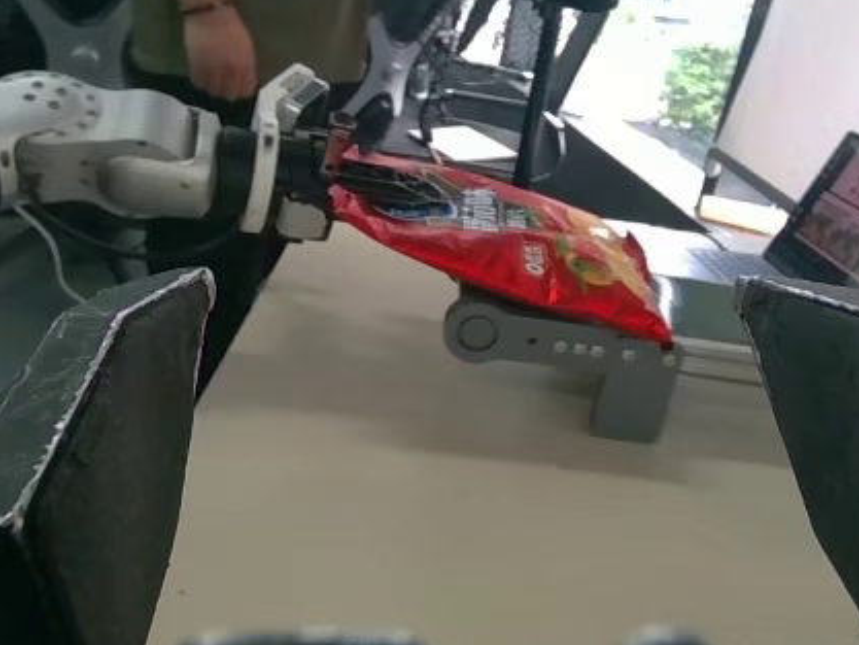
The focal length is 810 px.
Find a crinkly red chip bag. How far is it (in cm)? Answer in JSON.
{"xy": [509, 242], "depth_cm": 43.7}
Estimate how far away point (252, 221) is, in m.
0.447
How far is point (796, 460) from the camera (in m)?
0.091
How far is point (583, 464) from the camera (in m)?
0.419
